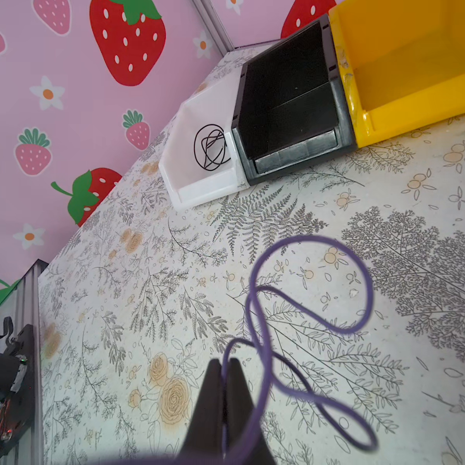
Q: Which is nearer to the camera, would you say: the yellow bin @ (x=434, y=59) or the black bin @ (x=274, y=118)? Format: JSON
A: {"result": "yellow bin"}
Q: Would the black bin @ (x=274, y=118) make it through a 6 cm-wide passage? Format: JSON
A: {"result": false}
